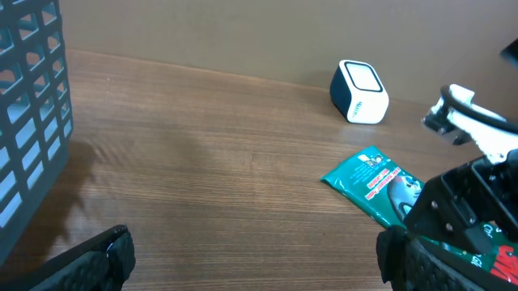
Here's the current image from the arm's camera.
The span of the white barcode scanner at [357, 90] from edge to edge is 4 inches.
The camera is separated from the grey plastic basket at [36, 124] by 9 inches.
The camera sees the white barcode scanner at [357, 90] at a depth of 20 inches.
